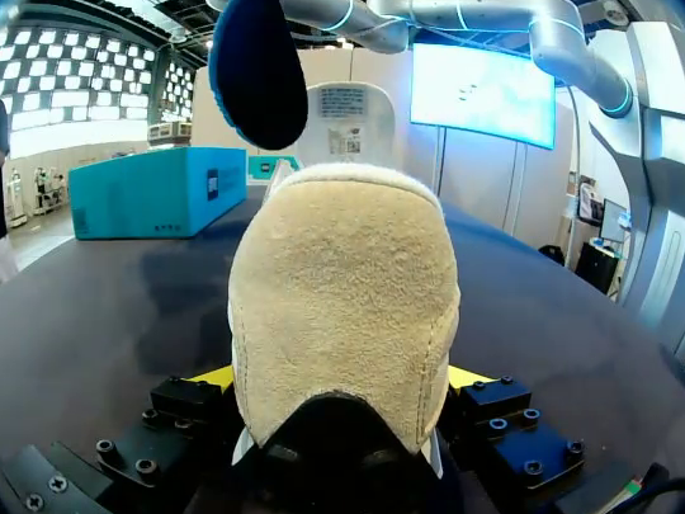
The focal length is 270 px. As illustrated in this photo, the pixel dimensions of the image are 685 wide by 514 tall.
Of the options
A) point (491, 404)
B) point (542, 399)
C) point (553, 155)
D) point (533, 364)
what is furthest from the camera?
point (553, 155)

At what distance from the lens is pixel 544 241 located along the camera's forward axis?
2296 millimetres

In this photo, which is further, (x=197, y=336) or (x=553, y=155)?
(x=553, y=155)

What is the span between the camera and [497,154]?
2004mm

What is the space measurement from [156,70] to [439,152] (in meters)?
6.385

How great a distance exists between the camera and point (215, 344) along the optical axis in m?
0.167

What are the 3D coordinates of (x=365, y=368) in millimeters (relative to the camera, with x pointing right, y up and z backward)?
(6, -29, -66)

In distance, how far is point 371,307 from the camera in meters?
0.068

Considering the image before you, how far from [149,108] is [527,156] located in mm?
6902

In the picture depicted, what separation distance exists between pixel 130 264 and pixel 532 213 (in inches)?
115.91

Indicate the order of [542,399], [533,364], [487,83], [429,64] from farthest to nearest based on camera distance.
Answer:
1. [429,64]
2. [487,83]
3. [533,364]
4. [542,399]

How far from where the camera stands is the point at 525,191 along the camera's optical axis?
6.921 ft

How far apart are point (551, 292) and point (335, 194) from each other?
35.6cm

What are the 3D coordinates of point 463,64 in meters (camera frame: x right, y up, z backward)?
(0.832, 1.335, -1.356)

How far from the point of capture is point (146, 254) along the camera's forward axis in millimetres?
298

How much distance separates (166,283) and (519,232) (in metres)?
2.831

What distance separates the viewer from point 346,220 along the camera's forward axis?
0.220ft

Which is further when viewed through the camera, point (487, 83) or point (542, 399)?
point (487, 83)

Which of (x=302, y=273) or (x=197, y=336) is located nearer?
(x=302, y=273)

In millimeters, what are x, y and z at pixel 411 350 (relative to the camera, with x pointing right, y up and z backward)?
(19, -25, -68)

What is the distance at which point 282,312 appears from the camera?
2.73 inches

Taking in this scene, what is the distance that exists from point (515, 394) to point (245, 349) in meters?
0.088

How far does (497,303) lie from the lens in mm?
246
